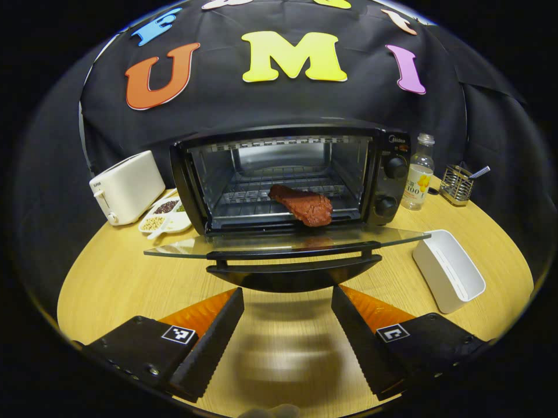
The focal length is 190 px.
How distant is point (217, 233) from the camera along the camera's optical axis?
274 mm

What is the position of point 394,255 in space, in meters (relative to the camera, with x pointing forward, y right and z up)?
(0.232, 0.172, -0.080)

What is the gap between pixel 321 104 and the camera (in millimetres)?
456

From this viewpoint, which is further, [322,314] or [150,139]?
[150,139]

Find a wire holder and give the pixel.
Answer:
(457, 183)

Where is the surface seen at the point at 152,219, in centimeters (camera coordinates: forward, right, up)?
(34.2, -28.1, -2.4)

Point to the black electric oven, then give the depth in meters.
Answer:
(384, 173), 0.211 meters

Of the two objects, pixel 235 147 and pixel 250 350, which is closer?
pixel 250 350

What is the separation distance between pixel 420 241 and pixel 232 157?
0.409 meters

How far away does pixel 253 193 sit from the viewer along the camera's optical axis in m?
0.336

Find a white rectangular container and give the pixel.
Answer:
(448, 270)

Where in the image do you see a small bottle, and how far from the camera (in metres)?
(419, 173), 0.274 metres

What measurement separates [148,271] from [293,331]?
0.244 metres

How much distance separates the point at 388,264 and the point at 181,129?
62.4cm

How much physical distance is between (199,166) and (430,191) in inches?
21.07

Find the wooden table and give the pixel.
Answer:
(111, 278)

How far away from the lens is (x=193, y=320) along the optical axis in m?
0.087

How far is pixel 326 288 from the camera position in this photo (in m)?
0.203

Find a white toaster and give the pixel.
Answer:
(125, 186)

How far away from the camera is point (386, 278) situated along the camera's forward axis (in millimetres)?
200

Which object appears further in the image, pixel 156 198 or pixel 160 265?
pixel 156 198

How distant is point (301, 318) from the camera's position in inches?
6.73

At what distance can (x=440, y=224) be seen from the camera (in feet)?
0.893
